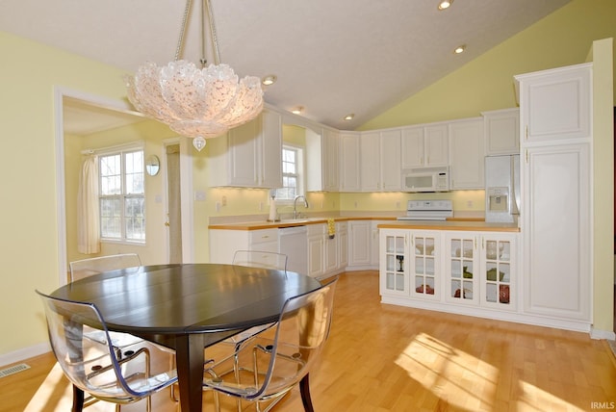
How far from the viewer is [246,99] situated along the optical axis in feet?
6.84

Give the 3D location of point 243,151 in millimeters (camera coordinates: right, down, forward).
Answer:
(-738, -618, 4059)

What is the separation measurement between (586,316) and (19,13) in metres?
4.84

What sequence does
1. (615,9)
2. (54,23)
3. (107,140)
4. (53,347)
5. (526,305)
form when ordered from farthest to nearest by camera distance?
1. (107,140)
2. (615,9)
3. (526,305)
4. (54,23)
5. (53,347)

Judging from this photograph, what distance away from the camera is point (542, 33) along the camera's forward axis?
4.96m

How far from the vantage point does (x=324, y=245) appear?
5082 mm

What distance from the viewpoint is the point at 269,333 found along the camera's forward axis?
2.78 metres

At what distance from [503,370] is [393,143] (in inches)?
157

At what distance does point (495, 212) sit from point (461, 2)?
2641 millimetres

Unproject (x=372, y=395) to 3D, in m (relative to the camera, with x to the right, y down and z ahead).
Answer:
(0.37, 1.10, 2.09)

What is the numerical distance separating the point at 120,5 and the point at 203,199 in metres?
1.95

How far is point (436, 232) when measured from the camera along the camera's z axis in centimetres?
359

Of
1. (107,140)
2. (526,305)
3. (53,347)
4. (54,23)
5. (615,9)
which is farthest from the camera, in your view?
(107,140)

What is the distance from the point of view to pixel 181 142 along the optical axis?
12.6 ft

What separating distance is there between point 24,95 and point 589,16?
20.8 ft

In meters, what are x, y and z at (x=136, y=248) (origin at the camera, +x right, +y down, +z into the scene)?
(-2.60, 0.65, 5.42)

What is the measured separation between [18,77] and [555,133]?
4257mm

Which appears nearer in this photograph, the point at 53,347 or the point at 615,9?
the point at 53,347

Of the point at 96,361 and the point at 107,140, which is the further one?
the point at 107,140

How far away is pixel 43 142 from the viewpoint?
2.74 metres

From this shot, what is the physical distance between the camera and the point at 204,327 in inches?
48.7

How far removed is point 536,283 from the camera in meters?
3.17

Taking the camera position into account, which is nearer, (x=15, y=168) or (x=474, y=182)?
(x=15, y=168)
